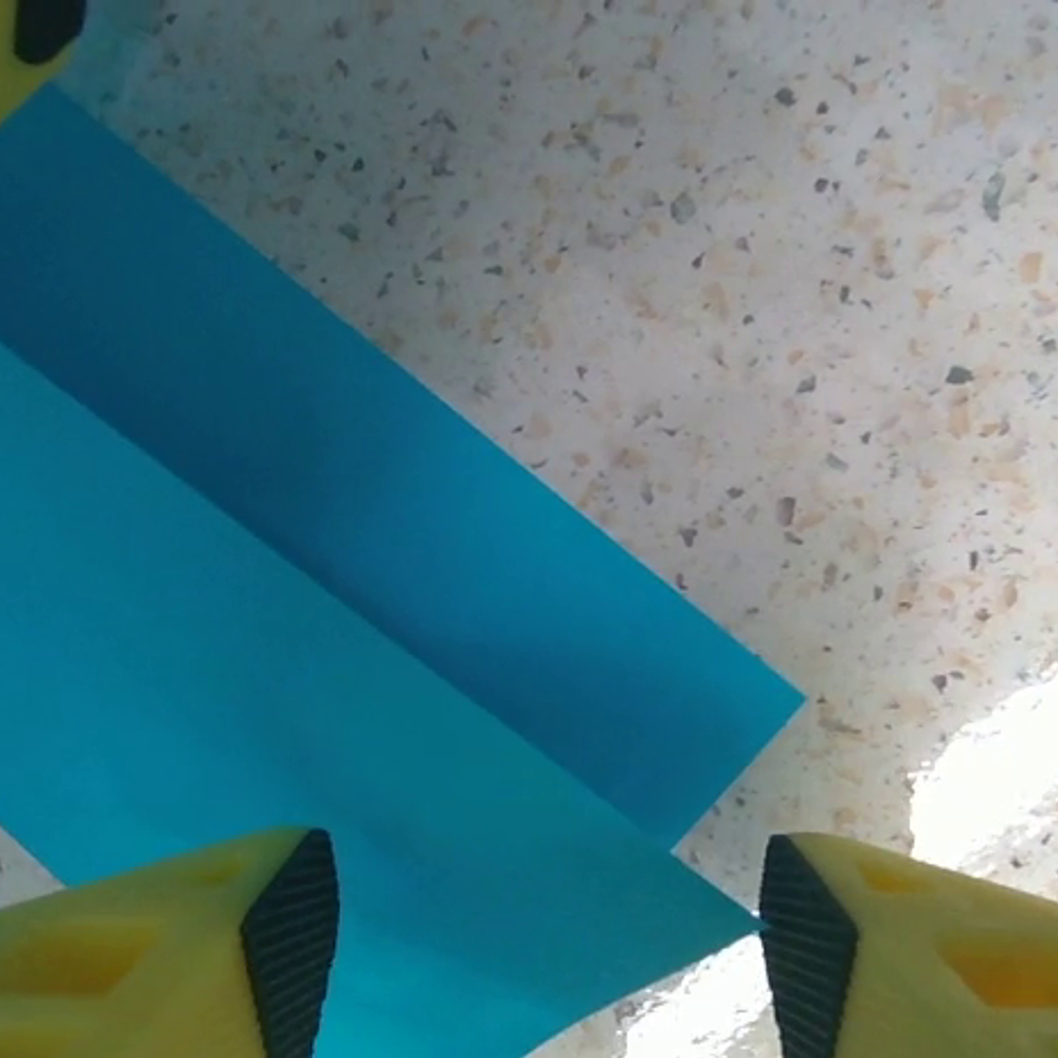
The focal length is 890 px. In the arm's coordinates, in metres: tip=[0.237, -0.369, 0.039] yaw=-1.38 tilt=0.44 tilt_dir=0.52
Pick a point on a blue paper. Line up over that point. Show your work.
Blue paper: at (58, 238)
Spot straight below the gripper: (580, 788)
Offset right in the picture ≈ -0.076 m
Offset up in the picture ≈ 0.078 m
Picture right, in the arm's axes = (cos(yaw), sin(yaw)) = (cos(-1.38), sin(-1.38)) = (0.190, -0.982)
Picture up, in the arm's axes = (-sin(yaw), cos(yaw)) = (0.982, 0.190)
Move = offset right × picture right + offset up × picture up = -0.076 × (0.190, -0.982) + 0.078 × (0.982, 0.190) = (0.062, 0.089) m
Goal = tip + move = (0.237, -0.369) + (0.062, 0.089) = (0.299, -0.280) m
Length of the move = √(0.062² + 0.089²) = 0.108 m
Already lined up (within 0.02 m)? 0.108 ≥ 0.02, so no
